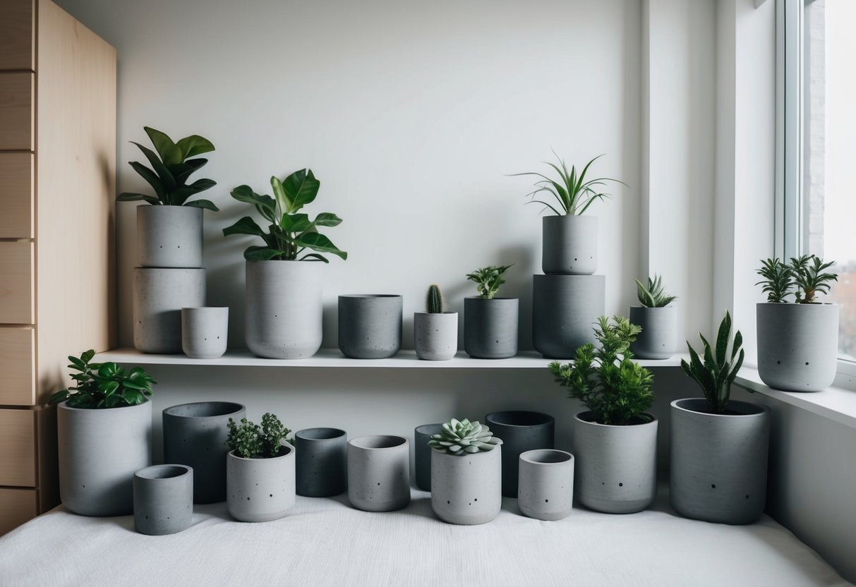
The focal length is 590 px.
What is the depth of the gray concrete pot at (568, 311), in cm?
166.2
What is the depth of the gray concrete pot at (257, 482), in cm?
145.6
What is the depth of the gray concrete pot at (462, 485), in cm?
143.8
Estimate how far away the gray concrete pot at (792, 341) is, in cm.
133.9
